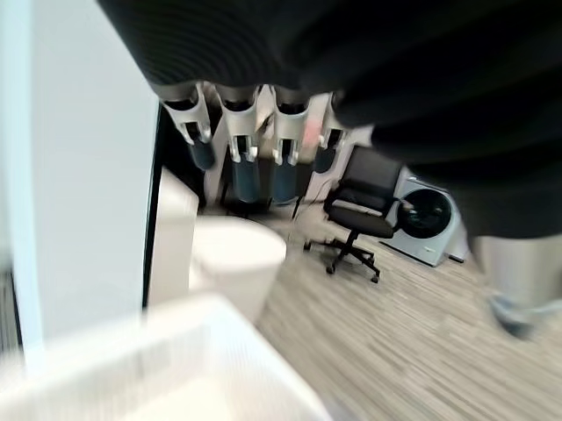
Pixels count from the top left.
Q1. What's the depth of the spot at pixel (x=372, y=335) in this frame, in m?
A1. 1.497 m

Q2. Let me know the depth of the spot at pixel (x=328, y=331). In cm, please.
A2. 145.1 cm

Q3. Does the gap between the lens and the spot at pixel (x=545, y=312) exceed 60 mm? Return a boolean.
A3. True

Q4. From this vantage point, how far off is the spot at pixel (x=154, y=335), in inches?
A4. 12.8 in

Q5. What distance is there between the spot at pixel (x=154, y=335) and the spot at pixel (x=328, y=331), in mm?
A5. 1260 mm

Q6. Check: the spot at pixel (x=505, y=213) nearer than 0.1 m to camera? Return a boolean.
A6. True

